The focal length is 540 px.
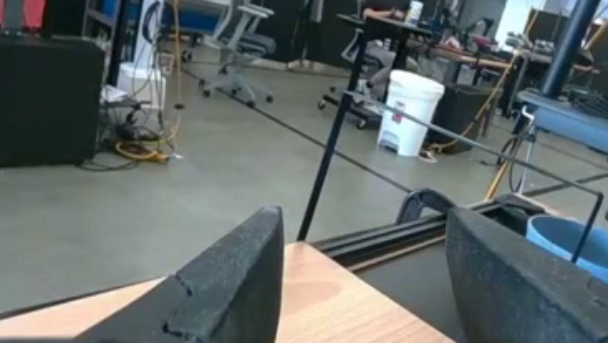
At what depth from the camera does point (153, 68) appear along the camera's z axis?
3460mm

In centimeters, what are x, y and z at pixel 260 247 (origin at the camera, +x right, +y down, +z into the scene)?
(-0.7, 1.2, 8.6)

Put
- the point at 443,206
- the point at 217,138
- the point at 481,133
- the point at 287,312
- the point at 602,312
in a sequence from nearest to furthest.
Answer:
the point at 602,312 → the point at 287,312 → the point at 443,206 → the point at 217,138 → the point at 481,133

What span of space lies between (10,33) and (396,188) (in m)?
2.336

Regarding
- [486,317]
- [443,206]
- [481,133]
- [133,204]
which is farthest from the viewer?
[481,133]

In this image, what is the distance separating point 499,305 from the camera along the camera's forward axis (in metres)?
0.081

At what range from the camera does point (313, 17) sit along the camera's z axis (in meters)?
5.513

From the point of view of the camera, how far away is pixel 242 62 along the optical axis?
17.785ft

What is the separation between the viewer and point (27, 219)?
6.865 feet

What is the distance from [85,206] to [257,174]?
1.033 metres

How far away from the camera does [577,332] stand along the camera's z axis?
62 millimetres

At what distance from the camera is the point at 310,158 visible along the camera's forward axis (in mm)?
3601

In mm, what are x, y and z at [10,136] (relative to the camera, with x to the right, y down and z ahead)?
(-1288, -156, 2374)

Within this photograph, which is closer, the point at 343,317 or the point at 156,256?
the point at 343,317

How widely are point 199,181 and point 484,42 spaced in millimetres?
3359

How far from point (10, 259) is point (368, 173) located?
2.295m

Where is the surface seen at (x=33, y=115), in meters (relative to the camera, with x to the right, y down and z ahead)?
(-1.196, -0.253, 2.388)

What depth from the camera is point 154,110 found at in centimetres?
340.1

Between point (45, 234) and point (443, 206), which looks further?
point (45, 234)

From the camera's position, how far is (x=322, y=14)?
552.8 centimetres

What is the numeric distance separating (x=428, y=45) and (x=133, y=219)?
3.135m

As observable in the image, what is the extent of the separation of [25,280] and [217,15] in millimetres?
3216

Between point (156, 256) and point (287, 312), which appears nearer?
point (287, 312)
